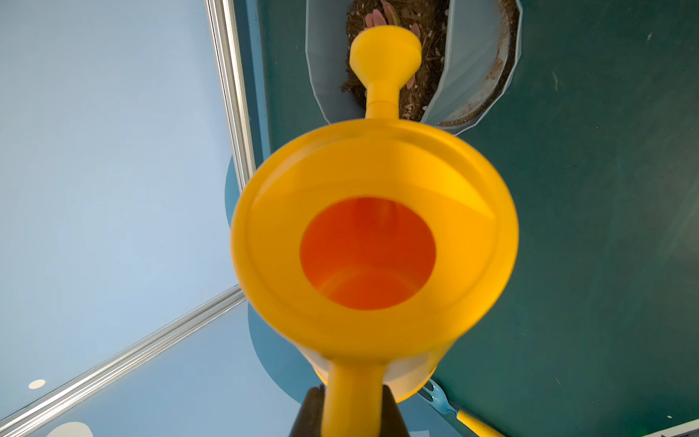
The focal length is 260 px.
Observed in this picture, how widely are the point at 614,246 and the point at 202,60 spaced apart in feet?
1.90

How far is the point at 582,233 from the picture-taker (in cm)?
25.4

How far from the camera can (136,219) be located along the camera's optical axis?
491 millimetres

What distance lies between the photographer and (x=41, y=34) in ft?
1.05

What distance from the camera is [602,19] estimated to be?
0.20 metres

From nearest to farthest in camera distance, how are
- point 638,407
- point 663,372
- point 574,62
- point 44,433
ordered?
point 574,62 < point 663,372 < point 638,407 < point 44,433

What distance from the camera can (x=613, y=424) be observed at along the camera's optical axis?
0.29m

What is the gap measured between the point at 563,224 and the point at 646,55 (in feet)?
0.44

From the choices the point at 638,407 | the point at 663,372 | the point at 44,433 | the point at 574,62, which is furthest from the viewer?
the point at 44,433

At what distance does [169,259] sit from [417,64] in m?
0.63

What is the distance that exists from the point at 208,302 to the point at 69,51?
0.54 meters

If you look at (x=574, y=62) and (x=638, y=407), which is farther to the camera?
(x=638, y=407)

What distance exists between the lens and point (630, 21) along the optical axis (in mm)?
196

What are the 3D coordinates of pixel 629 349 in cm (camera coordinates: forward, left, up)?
(25.7, -29.2, -12.7)

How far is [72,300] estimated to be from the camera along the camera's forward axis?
478 mm

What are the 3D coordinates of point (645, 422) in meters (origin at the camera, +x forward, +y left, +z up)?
(0.268, -0.331, -0.211)

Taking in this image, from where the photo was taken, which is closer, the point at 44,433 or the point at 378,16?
the point at 378,16

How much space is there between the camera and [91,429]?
0.50 metres

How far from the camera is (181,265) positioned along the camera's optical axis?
0.61 m

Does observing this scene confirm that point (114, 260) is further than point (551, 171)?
Yes

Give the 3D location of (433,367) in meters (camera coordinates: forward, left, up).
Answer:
(0.099, -0.033, -0.055)

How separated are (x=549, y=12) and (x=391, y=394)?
293mm

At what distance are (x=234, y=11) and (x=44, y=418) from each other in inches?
31.18
